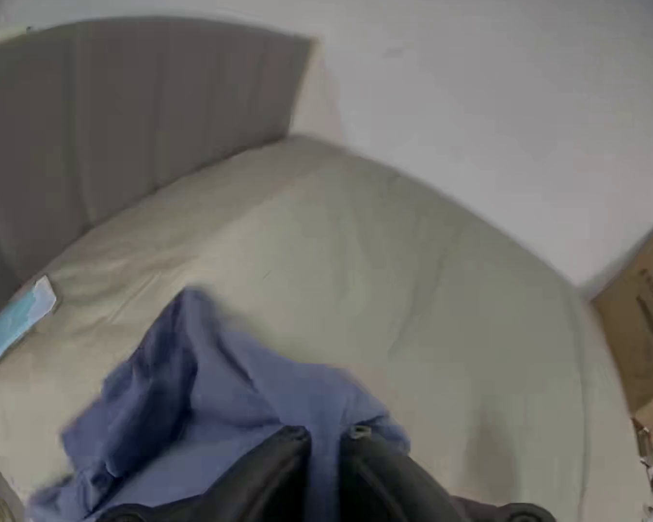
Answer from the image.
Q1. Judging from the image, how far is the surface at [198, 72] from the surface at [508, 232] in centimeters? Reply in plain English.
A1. Around 110.0 cm.

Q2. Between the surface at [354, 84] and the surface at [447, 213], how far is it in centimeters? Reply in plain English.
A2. The distance is about 55.1 cm.

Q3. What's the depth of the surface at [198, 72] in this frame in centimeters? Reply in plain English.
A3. It's roughly 43.9 cm from the lens.

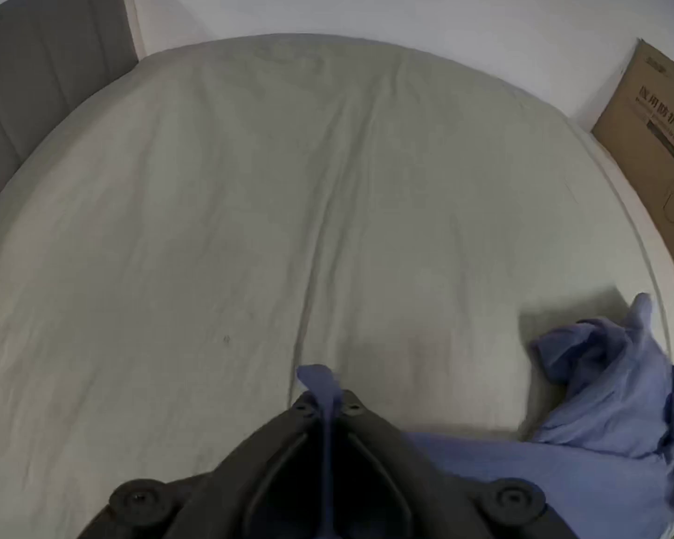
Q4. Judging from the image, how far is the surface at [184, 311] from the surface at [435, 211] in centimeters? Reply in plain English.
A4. Around 18.0 cm.

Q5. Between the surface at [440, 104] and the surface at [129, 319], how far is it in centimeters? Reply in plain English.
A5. The distance is about 41.3 cm.

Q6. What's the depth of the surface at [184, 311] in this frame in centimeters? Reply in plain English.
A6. It's roughly 13.0 cm from the lens.

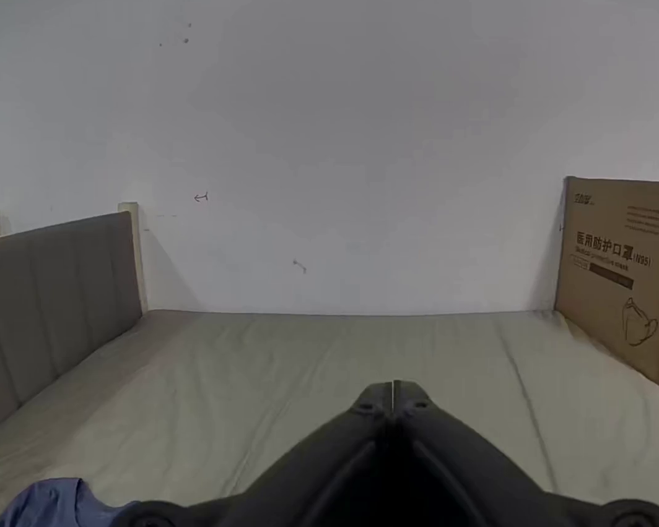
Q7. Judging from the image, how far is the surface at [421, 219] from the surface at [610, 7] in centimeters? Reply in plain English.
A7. Around 119.4 cm.

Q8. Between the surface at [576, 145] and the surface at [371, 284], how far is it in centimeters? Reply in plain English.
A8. The distance is about 88.7 cm.

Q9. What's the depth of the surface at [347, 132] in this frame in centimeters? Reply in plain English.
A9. It's roughly 104.1 cm from the lens.

